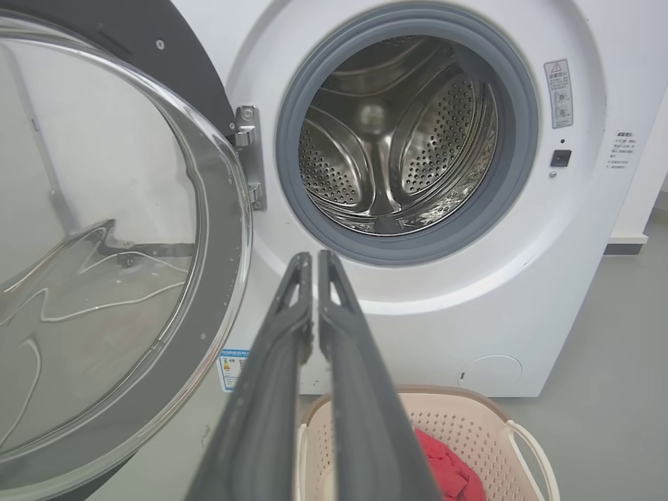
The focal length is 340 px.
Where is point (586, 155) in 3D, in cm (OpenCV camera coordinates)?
(32.8, -12.4, 44.0)

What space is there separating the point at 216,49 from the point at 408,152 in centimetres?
54.6

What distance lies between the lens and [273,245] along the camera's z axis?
20.25 inches

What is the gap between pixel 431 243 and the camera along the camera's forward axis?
51.9 cm

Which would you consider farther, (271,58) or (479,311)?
(479,311)

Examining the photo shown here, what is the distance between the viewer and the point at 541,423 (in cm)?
64.3

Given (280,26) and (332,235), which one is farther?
(332,235)

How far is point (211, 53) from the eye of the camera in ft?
1.234

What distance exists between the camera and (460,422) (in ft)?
1.765

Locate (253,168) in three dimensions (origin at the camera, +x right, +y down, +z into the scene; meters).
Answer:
(-0.109, -0.111, 0.453)

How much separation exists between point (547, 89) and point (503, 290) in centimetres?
28.4

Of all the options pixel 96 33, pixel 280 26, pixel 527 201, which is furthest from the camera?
pixel 527 201

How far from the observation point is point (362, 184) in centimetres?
85.2

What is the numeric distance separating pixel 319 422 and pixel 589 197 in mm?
484

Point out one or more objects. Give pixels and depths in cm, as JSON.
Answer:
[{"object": "washing machine", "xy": [504, 291], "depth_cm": 53.1}, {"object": "beige laundry basket", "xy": [491, 452], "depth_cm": 50.5}]

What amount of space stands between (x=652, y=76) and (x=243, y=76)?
48.4cm

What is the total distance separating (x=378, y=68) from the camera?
70.3 centimetres

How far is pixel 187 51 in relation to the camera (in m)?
0.298
